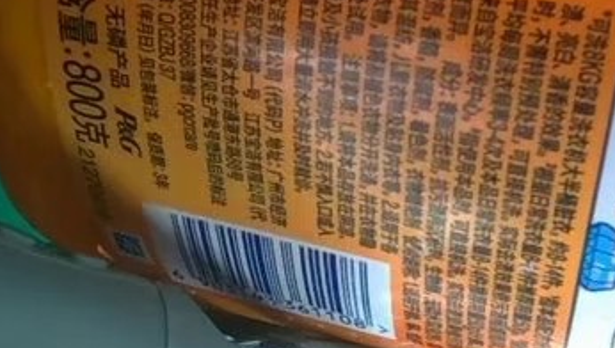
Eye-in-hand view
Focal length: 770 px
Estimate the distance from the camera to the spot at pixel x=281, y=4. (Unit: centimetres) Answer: About 7.9 cm
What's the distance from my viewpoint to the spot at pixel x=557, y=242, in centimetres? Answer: About 7.8 cm
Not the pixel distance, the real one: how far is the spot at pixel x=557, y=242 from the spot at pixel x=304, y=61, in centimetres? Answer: About 3.3 cm
